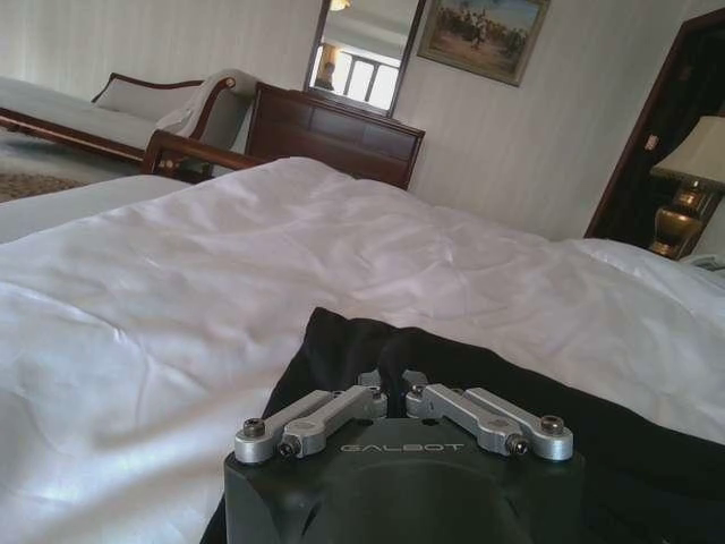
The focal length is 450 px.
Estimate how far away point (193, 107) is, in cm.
279.2
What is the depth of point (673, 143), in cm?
325.9
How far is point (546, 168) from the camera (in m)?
3.52
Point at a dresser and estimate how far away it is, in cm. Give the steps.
Position in the image: (296, 124)
Edge pixels: (251, 119), (417, 154)
Apparent size = √((417 - 251)² + (154 - 119)²) = 170 px
Actual size ≈ 115.3 cm
Depth = focal length · actual size / apparent size = 450 · 115.3 / 170 = 305.2 cm
